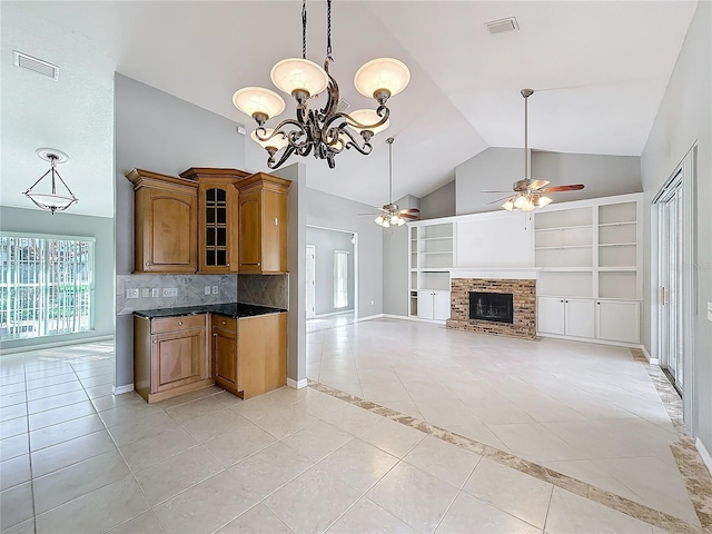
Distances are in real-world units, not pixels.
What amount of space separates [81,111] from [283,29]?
2.51 metres

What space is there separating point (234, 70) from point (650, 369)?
6.33 meters

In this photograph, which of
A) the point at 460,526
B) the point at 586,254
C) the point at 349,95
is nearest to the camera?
the point at 460,526

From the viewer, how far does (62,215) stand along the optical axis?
586cm

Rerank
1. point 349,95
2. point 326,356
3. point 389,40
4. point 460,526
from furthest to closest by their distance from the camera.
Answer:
point 326,356 → point 349,95 → point 389,40 → point 460,526

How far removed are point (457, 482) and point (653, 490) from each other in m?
1.17

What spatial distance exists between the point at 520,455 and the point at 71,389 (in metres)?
4.58

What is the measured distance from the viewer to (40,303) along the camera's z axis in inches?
224

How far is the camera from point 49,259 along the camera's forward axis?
19.0 ft

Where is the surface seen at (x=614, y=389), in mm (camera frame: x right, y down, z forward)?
(2874, 1366, 3438)

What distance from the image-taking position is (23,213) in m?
5.43

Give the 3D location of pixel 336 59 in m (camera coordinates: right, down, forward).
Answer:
(-0.22, -2.29, 3.42)

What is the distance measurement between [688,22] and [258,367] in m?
4.81

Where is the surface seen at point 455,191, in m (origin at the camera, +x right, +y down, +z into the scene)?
(2.49, -1.88, 7.73)

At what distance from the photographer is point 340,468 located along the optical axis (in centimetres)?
209

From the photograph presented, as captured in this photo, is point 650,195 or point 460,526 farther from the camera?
point 650,195

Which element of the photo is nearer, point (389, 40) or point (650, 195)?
point (389, 40)

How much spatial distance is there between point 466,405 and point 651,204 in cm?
397

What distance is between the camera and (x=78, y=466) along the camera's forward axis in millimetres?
2121

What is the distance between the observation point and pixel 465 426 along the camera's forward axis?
2.66m

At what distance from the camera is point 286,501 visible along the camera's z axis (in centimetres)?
180

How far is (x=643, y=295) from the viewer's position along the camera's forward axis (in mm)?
5043

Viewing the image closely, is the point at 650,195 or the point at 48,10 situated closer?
the point at 48,10
